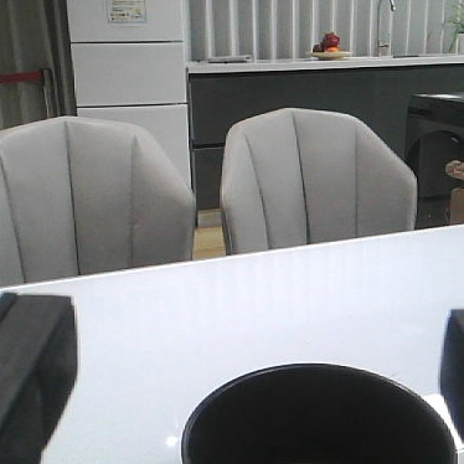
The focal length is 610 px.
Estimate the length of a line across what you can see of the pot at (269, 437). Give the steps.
True size ≈ 16.3 cm
Edges: (182, 444), (453, 444)
Apparent size = 453 − 182 = 271 px
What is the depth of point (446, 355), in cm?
10.5
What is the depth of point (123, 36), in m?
3.064
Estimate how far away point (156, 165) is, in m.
1.320
